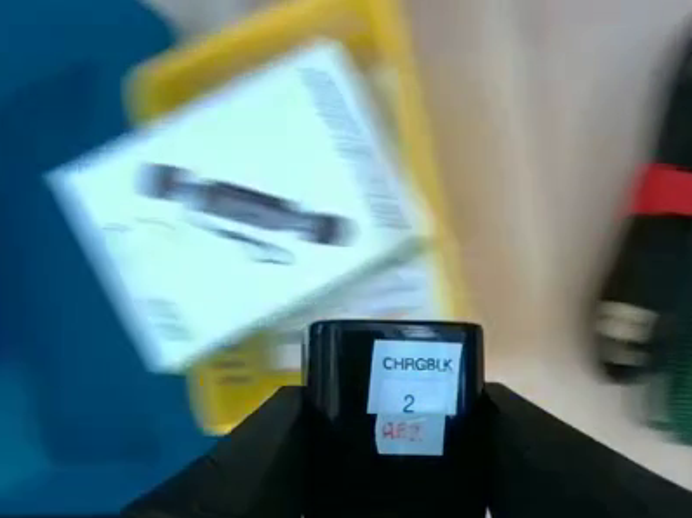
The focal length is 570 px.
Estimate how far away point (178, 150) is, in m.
0.20
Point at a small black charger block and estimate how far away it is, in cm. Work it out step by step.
Pixel: (395, 372)
Endpoints: (310, 436), (485, 436)
Apparent size = 485 − 310 = 175 px
Real size ≈ 2.9 cm
Distance = focal length × real size / apparent size = 570 × 2.9 / 175 = 9.4 cm
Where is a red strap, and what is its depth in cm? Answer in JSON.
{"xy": [684, 193], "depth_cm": 18.3}
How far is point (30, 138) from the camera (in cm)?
32.8
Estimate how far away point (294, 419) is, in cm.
8.8
